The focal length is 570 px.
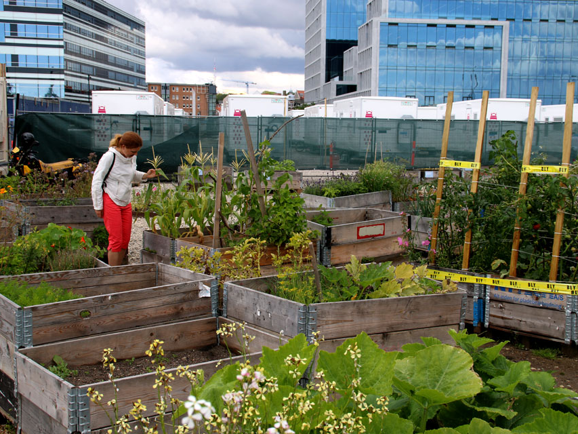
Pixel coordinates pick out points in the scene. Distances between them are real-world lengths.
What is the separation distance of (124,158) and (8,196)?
9.34 feet

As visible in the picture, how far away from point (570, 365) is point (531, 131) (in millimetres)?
2001

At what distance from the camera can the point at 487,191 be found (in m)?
5.27

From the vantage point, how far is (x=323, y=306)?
3.67 m

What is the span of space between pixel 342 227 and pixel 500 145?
1.99 metres

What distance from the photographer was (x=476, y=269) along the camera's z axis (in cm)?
543

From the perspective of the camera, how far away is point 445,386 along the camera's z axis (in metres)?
1.60

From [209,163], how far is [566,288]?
13.8 meters

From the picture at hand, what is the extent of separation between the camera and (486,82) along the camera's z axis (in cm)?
6959

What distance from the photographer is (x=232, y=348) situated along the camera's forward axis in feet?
13.8

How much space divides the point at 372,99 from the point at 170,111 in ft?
33.4

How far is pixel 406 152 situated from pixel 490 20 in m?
60.6

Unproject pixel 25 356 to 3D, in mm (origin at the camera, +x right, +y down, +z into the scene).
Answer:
(-1535, 811, 3363)

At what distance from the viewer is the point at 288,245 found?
5.01 metres

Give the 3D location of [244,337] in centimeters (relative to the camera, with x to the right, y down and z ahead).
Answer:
(-15, 40, 191)

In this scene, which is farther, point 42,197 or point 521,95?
point 521,95

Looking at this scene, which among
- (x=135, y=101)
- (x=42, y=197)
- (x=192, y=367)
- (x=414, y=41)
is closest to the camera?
(x=192, y=367)

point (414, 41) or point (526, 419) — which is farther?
point (414, 41)

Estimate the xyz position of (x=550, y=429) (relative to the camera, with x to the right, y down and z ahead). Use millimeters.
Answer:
(666, 541, 1448)

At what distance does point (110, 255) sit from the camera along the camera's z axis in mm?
5923

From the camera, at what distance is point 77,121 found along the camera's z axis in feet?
62.5

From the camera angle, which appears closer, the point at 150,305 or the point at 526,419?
the point at 526,419

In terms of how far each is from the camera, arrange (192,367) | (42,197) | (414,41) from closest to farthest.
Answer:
(192,367) → (42,197) → (414,41)
